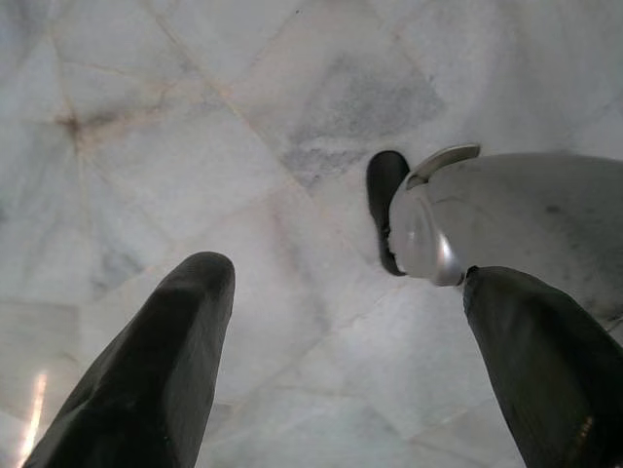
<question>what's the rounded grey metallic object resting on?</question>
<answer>the marble-look floor</answer>
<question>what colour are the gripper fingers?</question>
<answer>black</answer>
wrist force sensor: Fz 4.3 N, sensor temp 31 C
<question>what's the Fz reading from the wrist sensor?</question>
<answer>4.3 N</answer>
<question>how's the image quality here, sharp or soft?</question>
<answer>It's a bit soft and grainy, with fairly dull lighting.</answer>
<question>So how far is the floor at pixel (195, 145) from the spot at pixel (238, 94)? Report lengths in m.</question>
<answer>From the floor at pixel (195, 145) to the spot at pixel (238, 94) it is 0.107 meters.</answer>
